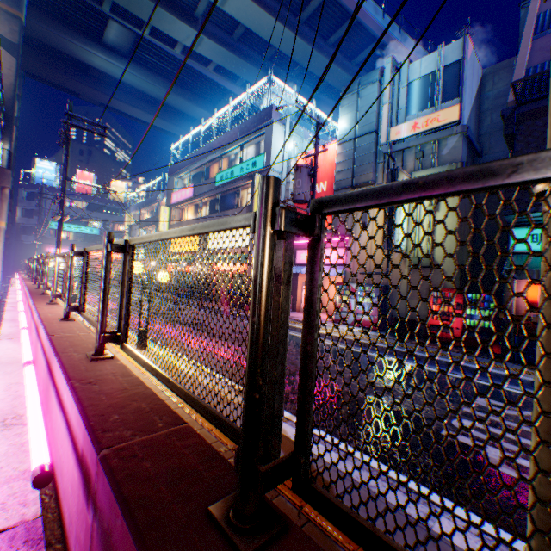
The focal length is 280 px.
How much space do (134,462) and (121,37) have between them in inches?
1569

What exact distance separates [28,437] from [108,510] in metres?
2.29

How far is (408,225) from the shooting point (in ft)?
40.8

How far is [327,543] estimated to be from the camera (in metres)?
2.05

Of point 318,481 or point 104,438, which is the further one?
point 318,481

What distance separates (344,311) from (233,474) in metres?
12.8

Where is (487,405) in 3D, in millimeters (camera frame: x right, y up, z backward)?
(539, -329, -699)

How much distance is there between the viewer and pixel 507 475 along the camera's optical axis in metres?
3.31

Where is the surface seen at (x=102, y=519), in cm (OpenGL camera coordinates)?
(-79, -111, -125)

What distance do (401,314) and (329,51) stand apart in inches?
1060

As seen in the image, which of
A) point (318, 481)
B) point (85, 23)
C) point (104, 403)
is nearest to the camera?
point (104, 403)

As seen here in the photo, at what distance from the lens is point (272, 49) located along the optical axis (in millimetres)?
26734

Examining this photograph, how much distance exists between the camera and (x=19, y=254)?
47688 millimetres

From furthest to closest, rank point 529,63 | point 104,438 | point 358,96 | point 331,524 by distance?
point 358,96 → point 529,63 → point 331,524 → point 104,438

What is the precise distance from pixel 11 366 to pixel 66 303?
1.28 meters

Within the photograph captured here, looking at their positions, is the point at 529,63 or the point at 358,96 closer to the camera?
the point at 529,63

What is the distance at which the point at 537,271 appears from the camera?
7.38 m

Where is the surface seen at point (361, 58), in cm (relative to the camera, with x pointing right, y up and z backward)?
(844, 2142, -2714)

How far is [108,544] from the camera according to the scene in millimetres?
1174

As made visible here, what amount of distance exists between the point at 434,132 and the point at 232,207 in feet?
44.7

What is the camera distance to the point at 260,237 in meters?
1.02

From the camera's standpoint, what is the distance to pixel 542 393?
3.54 ft

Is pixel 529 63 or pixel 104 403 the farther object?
pixel 529 63
